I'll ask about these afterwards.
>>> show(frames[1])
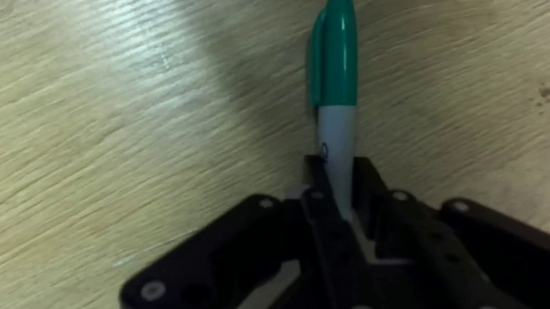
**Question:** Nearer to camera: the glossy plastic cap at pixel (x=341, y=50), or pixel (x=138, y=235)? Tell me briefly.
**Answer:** Pretty sure it's the glossy plastic cap at pixel (x=341, y=50).

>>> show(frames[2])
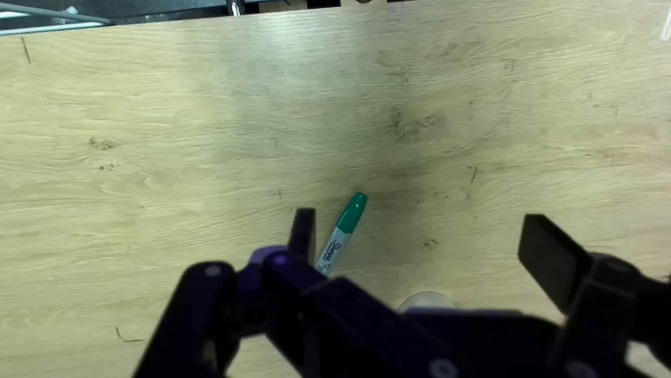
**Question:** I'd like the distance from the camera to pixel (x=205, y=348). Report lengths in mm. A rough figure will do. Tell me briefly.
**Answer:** I'd say 83 mm.

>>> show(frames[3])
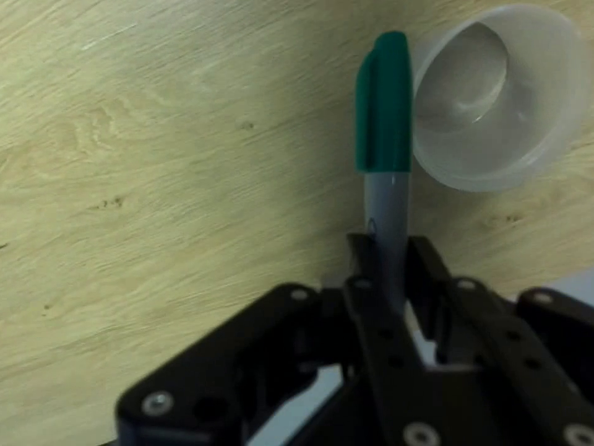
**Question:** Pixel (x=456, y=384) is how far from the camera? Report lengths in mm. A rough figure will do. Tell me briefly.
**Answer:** About 92 mm.

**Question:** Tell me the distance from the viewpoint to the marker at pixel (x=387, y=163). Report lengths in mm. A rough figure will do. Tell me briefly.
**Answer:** 163 mm from the camera.

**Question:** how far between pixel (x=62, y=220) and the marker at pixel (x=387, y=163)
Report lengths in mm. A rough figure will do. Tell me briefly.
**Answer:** About 319 mm apart.

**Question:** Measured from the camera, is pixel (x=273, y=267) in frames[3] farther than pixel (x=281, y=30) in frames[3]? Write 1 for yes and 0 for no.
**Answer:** 1

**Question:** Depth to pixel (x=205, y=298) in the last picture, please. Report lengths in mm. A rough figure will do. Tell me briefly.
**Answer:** It's roughly 425 mm from the lens.

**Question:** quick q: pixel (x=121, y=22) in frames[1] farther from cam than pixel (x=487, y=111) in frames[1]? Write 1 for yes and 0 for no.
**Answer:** 0

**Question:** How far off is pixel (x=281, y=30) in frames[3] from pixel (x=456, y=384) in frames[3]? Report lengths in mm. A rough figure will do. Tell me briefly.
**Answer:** 293 mm or so.

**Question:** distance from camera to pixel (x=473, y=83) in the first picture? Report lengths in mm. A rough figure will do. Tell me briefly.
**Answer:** It's about 210 mm away.

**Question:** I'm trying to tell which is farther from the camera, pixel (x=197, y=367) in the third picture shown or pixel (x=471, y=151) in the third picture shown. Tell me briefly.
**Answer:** It would be pixel (x=471, y=151) in the third picture shown.

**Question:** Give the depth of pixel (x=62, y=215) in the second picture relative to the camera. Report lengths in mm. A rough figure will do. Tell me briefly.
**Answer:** 462 mm from the camera.

